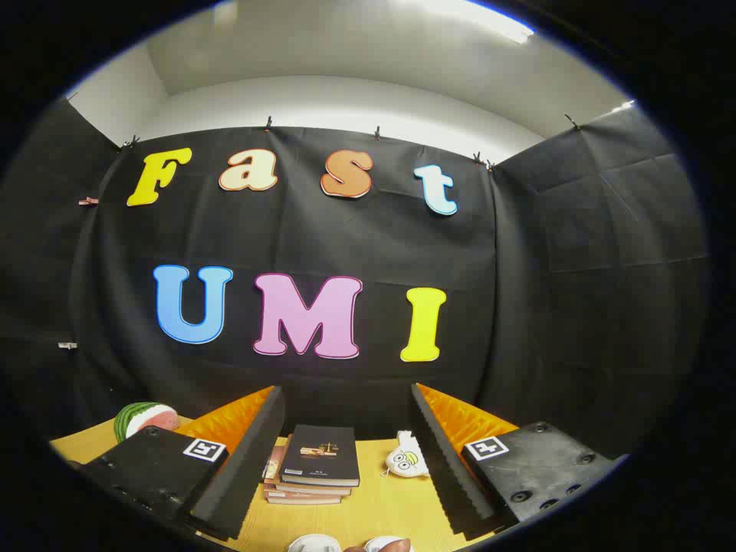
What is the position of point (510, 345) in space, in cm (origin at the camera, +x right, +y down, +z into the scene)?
(59.9, 31.9, 88.7)

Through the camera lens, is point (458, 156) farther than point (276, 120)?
Yes

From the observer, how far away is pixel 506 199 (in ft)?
3.542

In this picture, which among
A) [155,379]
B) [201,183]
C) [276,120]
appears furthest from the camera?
[276,120]

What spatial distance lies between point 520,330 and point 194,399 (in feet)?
4.289

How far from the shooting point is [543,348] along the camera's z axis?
0.756 m

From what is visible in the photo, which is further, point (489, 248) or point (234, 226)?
point (489, 248)

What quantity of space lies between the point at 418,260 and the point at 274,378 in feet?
2.348

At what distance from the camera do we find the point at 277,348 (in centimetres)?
76.7

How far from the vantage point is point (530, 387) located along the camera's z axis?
73.3 centimetres

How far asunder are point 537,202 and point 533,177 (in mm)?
158

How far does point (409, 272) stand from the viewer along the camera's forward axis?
928 millimetres

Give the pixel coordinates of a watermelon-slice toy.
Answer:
[143, 418]

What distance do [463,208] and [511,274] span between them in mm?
403

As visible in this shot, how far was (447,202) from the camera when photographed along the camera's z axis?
1039 millimetres

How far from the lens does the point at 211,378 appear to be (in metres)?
0.688

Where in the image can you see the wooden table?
(382, 506)

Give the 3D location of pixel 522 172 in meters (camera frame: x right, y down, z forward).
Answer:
(0.784, -0.601, 0.985)

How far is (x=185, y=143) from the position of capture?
0.803 metres
